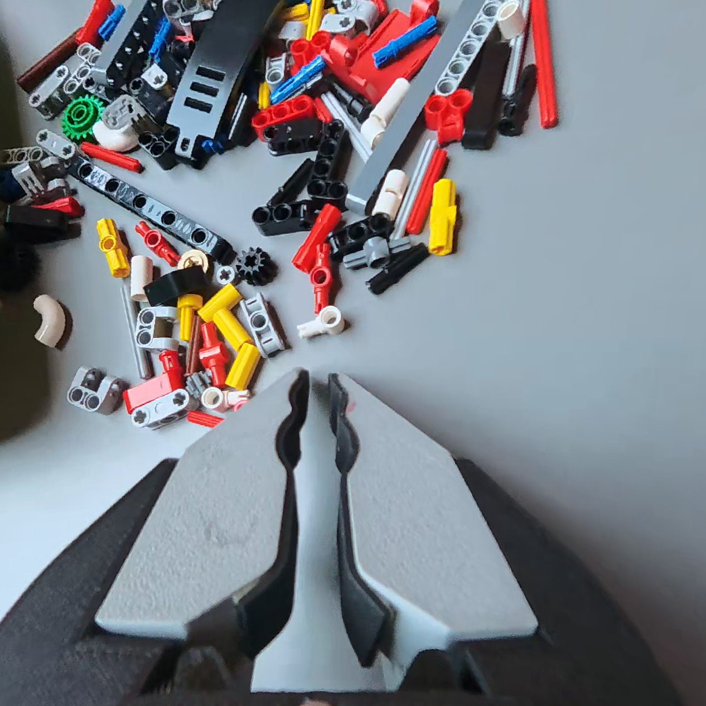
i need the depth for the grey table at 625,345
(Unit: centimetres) Approximately 14.5cm
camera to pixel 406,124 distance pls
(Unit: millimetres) Approximately 174mm
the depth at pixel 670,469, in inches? Approximately 5.2in
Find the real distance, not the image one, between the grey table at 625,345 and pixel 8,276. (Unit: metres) Approximately 0.232m
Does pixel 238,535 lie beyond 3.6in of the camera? No
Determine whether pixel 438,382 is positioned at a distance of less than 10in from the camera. Yes
